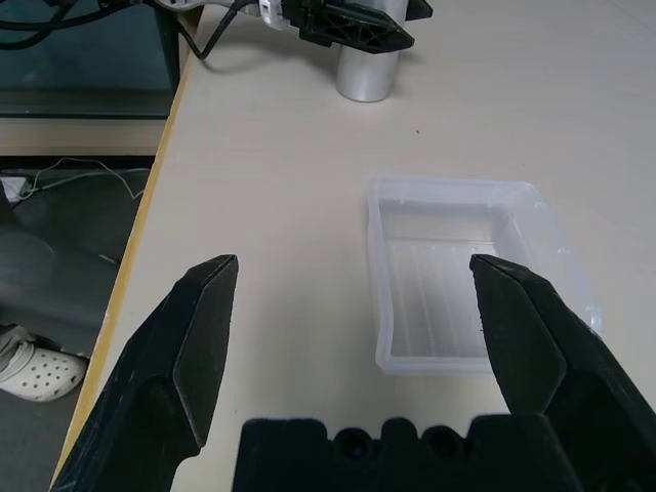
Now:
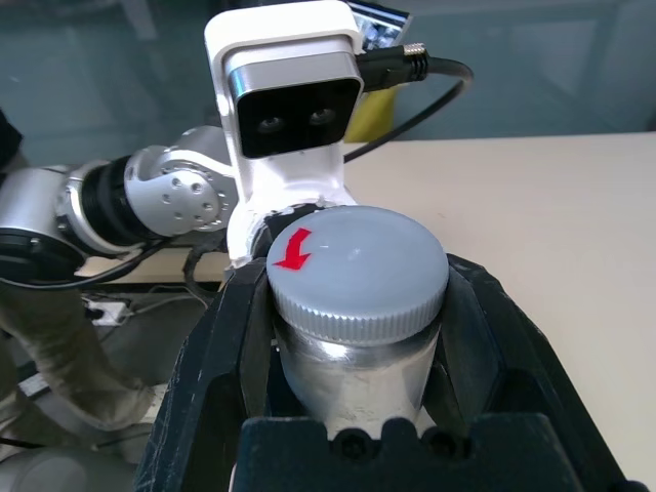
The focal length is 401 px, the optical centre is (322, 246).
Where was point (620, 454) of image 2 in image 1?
[579, 146]
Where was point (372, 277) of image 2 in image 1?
out of view
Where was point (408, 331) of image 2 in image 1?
moved
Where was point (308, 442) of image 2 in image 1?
on the gripper
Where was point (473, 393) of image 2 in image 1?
on the gripper
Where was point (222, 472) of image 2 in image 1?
on the gripper
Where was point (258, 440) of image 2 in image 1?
on the gripper
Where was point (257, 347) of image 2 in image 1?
on the gripper
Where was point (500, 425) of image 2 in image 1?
on the gripper
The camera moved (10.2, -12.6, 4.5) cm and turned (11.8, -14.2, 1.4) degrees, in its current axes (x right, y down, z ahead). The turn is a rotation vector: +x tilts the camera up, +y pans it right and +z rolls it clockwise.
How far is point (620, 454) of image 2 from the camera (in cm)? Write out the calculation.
Match in image 1: (579, 146)
Lens distortion: small
Without the rotation = (579, 146) rotated by (-11.8, 14.2, -1.4) degrees = (734, 210)
Disparity in y = 210 - 454 = -244 px
Pixels from centre = 210 - 246 = -36 px
Depth = (focal length * move down - pixels from centre * move ahead) / disparity = (401 * (-12.6) - (-36) * 4.5) / (-244) = (-5052.6 - (-162)) / (-244) = -4890.6 / (-244) = 20.0 cm
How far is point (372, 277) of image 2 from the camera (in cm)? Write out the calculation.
Match in image 1: out of view, so can't triangulate
Depth by eye ≈ 11.3 cm
